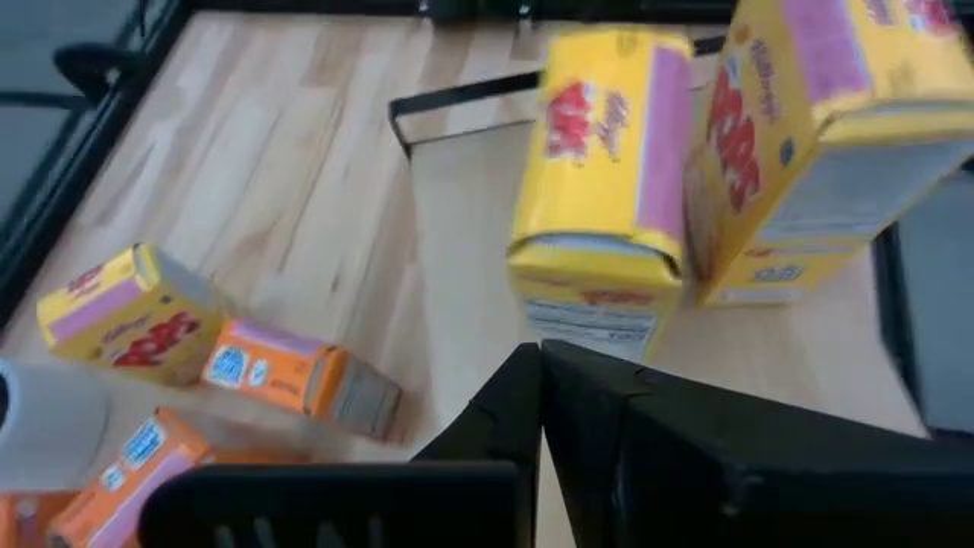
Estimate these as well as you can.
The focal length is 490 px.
<question>Cutting the print down the middle and keeping only the right piece, would you still have most of the orange cereal box at <292, 372>?</question>
<answer>No.</answer>
<question>Scanning sideways across the image, starting from which edge, left or right, would the orange cereal box at <292, 372> turn up sooner?</question>
<answer>Left.</answer>
